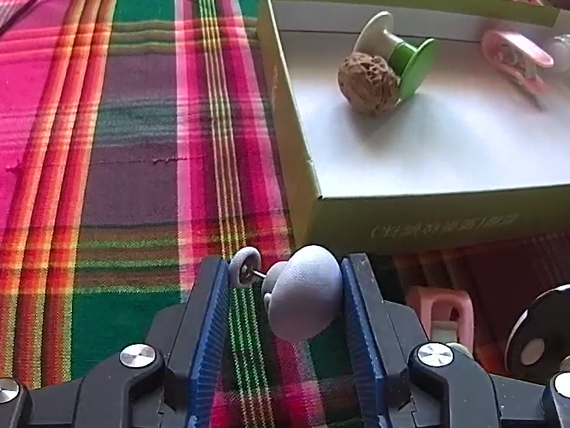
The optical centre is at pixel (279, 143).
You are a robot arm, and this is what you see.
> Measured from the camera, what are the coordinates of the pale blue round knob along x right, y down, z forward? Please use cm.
(0.5, 3.3, 10.7)
